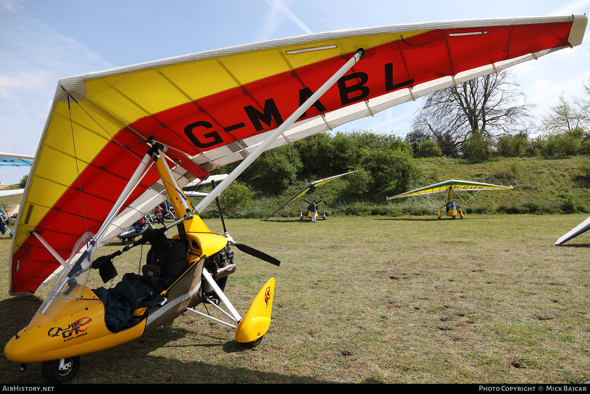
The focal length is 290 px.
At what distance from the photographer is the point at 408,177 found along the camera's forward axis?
26.4 m

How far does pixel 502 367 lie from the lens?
9.11ft

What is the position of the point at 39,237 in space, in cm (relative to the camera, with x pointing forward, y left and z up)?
(420, 368, -59)

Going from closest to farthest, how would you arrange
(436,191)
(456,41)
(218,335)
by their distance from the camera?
(456,41) < (218,335) < (436,191)

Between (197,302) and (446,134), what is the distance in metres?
45.5

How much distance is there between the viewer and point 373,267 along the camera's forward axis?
6.96 m

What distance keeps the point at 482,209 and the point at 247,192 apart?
19.3m

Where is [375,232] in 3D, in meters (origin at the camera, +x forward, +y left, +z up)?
(12.95, -3.59, -1.59)

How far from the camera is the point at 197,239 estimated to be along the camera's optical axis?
3570mm

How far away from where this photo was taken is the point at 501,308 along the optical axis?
13.8 feet

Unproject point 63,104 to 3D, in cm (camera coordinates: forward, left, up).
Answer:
(298, 236, 94)

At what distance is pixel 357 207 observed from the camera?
23781mm

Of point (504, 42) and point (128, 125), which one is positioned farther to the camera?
point (128, 125)

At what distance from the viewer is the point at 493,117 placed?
39000 mm

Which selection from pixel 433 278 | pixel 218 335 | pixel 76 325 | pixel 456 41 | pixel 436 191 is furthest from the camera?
pixel 436 191

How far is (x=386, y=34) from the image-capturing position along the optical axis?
108 inches

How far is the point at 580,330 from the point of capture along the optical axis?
3434 millimetres

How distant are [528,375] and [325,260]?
214 inches

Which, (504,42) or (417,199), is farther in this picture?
(417,199)

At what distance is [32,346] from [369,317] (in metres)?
3.69

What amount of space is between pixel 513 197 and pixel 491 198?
57.6 inches

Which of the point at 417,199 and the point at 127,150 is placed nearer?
the point at 127,150

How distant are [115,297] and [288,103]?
10.2 ft
